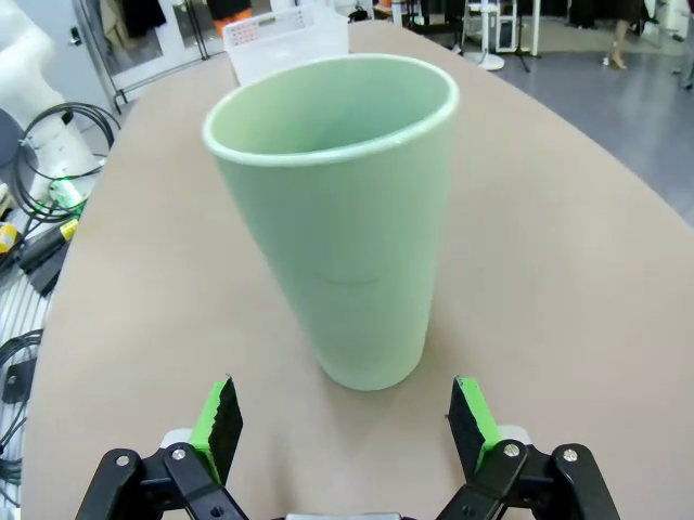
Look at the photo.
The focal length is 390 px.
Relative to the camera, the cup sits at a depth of twelve centimetres.
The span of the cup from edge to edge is seven centimetres.
